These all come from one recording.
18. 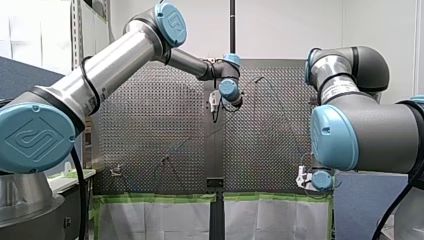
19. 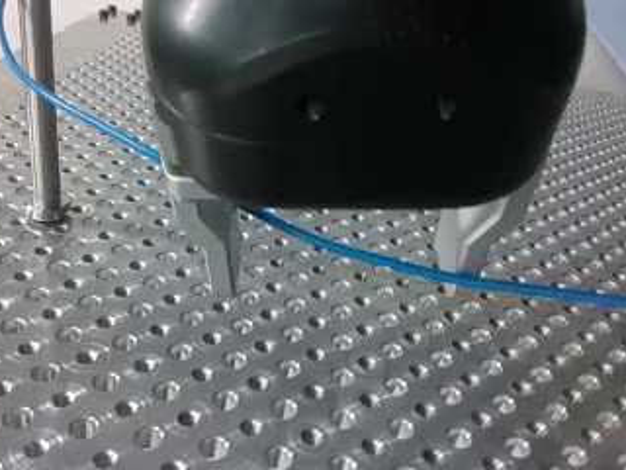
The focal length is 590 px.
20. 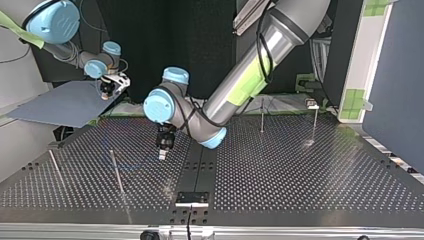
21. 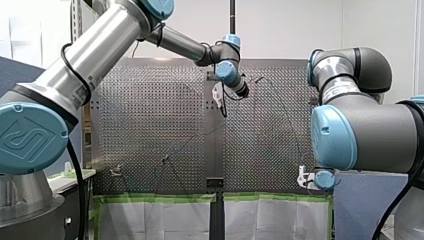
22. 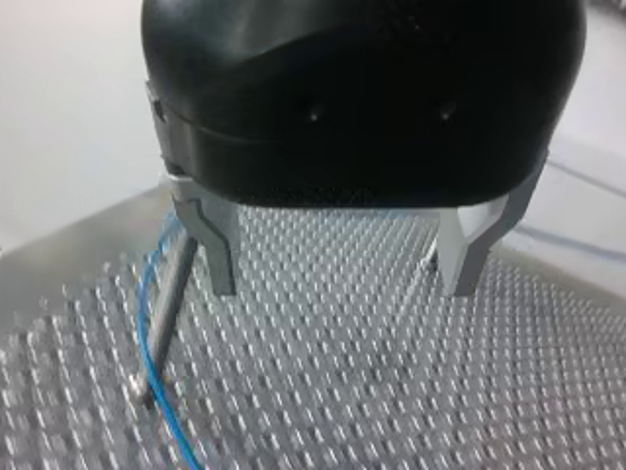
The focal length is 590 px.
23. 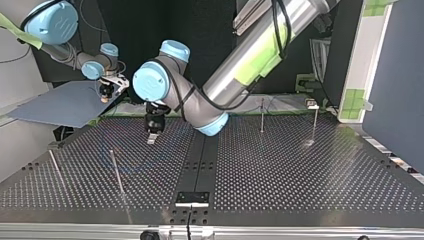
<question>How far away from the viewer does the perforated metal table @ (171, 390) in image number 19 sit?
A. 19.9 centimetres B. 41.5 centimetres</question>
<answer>A</answer>
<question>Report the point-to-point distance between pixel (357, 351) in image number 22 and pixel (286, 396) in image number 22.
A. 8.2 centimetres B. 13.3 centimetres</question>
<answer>A</answer>
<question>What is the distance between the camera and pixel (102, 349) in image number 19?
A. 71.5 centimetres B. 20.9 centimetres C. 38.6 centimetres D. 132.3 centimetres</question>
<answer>B</answer>
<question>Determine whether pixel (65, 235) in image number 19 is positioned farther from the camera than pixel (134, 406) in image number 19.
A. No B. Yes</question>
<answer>B</answer>
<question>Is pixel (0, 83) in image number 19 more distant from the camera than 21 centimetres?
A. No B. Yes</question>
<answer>B</answer>
